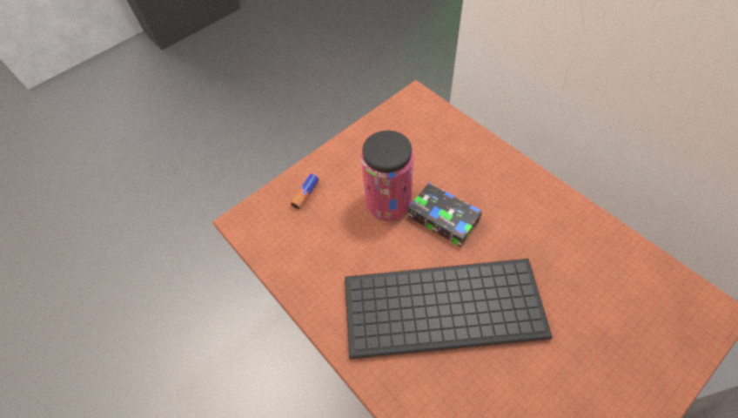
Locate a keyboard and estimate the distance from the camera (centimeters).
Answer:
(444, 308), 69.6 centimeters

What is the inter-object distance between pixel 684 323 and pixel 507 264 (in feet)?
0.877

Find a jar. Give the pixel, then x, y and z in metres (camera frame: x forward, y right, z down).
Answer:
(387,174), at (0.688, 0.028, -0.052)

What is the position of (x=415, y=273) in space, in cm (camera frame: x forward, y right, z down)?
(72.9, 7.5, 10.4)

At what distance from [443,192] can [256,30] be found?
1805 millimetres

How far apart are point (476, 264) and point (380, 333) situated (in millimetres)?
192

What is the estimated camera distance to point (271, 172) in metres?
1.754

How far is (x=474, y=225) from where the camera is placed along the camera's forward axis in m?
0.777

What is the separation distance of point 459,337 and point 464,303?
5.4 cm

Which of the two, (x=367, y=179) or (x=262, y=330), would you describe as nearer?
(x=367, y=179)

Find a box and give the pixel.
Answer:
(445,214)

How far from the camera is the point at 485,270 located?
72.6 cm

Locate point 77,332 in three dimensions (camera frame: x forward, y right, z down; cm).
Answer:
(145.3, -93.3, 39.4)

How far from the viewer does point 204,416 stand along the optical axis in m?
1.298

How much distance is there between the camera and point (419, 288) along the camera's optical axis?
2.346 feet

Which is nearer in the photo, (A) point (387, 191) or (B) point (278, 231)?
(A) point (387, 191)

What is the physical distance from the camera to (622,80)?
781mm

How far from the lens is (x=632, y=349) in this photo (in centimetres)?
66.5

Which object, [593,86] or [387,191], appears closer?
[387,191]

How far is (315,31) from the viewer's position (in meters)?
2.200

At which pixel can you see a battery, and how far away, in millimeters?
(305,192), 823 millimeters
